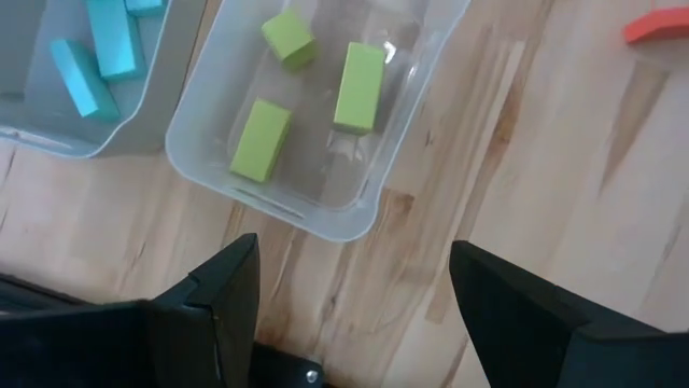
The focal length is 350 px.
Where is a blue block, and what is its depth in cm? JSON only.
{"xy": [75, 60], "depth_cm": 26.1}
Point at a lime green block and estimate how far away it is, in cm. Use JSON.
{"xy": [262, 140], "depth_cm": 27.6}
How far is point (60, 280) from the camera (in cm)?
30.1
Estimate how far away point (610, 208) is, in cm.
30.2
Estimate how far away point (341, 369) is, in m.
0.309
